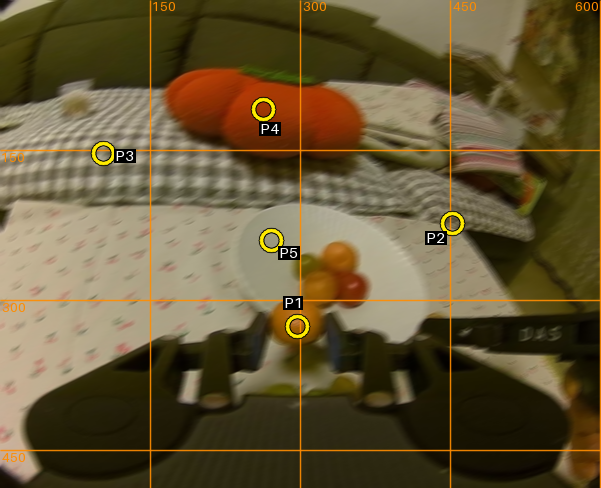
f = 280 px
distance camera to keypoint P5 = 31.2 centimeters
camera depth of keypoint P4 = 34.4 centimeters
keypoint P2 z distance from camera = 52.3 centimeters
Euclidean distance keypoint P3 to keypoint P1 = 36.9 centimeters
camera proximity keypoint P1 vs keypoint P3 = keypoint P1
